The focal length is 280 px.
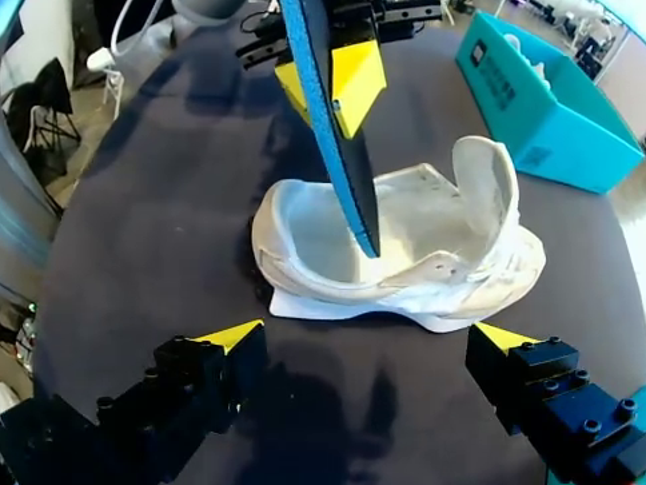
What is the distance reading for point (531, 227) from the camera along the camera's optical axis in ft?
1.00

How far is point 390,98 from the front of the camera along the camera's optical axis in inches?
15.57

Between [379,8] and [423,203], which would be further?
[423,203]

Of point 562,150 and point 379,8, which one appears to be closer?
point 379,8

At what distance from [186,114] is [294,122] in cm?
17.3

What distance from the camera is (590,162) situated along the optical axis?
0.29 metres

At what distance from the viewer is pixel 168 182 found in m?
0.30

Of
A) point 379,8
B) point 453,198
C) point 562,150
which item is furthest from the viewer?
point 562,150

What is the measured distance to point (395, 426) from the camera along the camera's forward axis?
0.21m

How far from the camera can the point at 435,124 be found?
37.6 centimetres

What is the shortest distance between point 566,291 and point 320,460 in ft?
1.17

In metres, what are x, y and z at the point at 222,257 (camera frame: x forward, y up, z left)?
(0.269, -0.015, 0.101)

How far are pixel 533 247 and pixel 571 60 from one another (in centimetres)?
60.3

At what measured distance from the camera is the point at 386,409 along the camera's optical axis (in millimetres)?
215

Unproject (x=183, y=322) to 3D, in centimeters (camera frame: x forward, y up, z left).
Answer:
(23.8, -7.7, 13.5)

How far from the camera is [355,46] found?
3.91 inches

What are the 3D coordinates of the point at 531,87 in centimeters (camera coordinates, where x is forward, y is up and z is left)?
(26.4, 21.5, -28.1)

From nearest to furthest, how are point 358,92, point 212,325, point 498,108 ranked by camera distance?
1. point 358,92
2. point 212,325
3. point 498,108

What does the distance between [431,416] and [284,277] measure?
18.6 centimetres

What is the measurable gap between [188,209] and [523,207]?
43.4 centimetres

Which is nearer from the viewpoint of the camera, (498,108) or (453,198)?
(453,198)

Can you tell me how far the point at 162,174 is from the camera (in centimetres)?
30.8

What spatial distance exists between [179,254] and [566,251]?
0.50 metres
